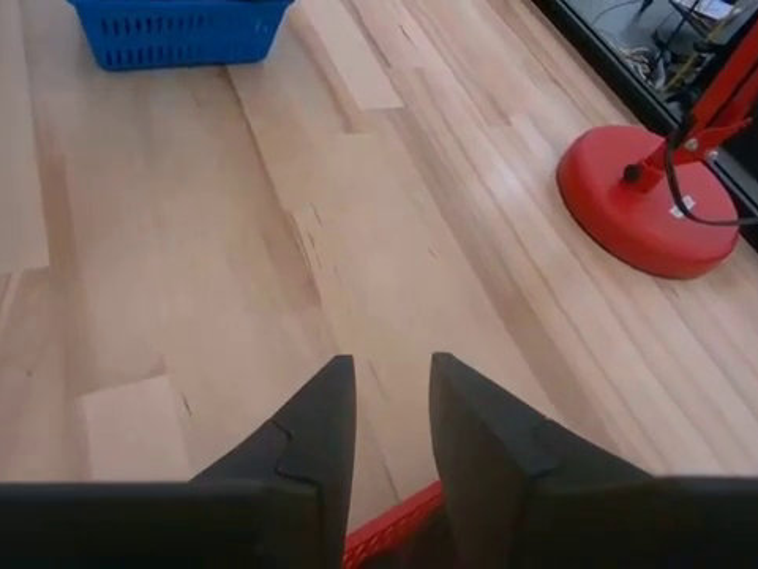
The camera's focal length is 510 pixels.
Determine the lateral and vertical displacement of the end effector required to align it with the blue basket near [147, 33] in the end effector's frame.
0.147 metres left, then 0.095 metres up
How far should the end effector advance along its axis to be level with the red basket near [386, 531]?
about 0.052 metres
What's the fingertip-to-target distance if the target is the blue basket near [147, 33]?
about 0.335 metres
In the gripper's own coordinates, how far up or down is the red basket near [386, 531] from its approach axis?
0.099 metres down
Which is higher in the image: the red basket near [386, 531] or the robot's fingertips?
the robot's fingertips
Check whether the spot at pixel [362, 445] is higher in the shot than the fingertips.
no
